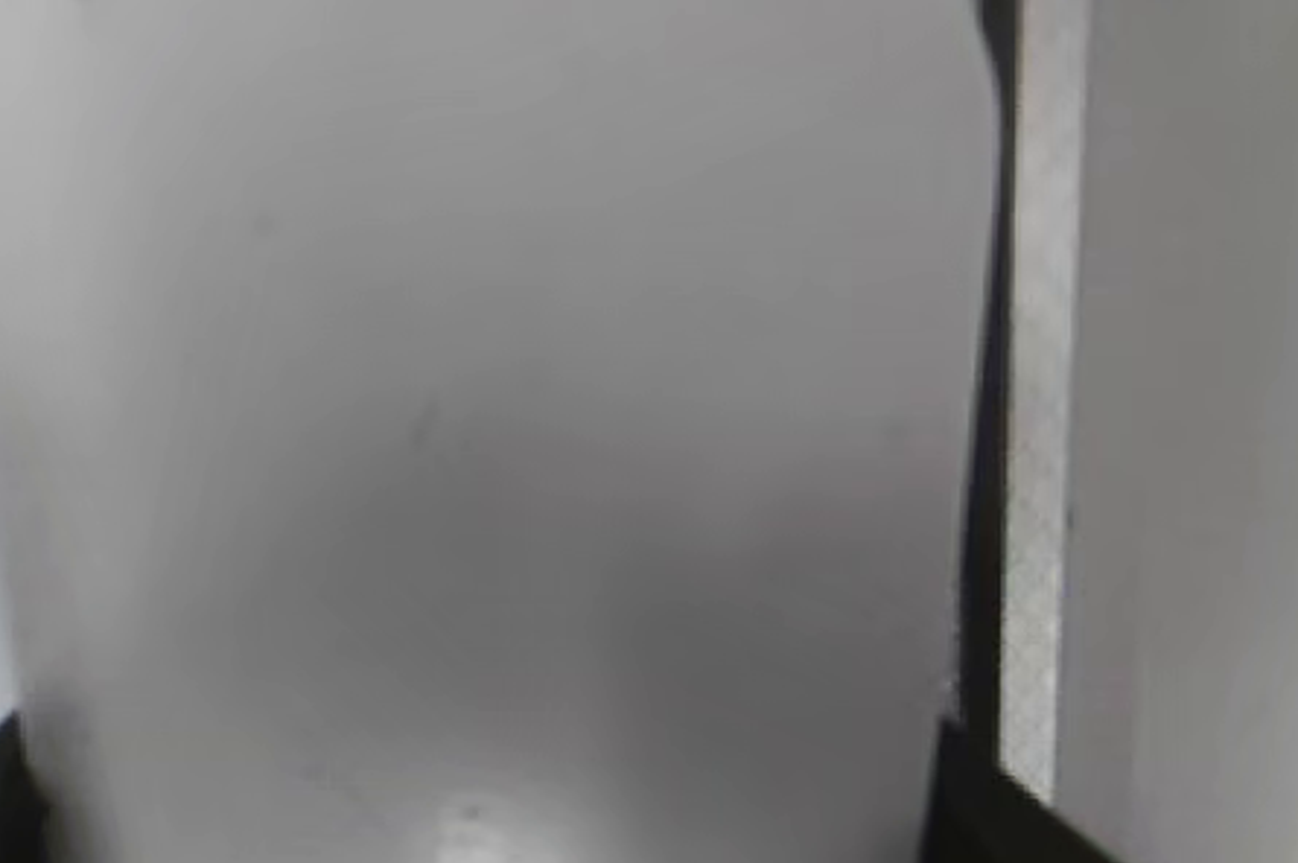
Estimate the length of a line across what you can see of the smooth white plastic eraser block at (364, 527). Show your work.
Real size ~ 6.1 cm
Edge pixels: (1, 527), (961, 527)
Size in pixels = 961 - 1 = 960 px
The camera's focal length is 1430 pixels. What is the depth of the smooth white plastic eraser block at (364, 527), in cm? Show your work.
Distance from the camera = focal length * real size / size in pixels = 1430 * 6.1 / 960 = 9.1 cm
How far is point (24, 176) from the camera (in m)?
0.086
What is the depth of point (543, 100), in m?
0.082
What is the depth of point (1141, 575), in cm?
12.9
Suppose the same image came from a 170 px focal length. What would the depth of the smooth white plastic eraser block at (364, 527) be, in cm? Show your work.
Distance from the camera = focal length * real size / size in pixels = 170 * 6.1 / 960 = 1.1 cm
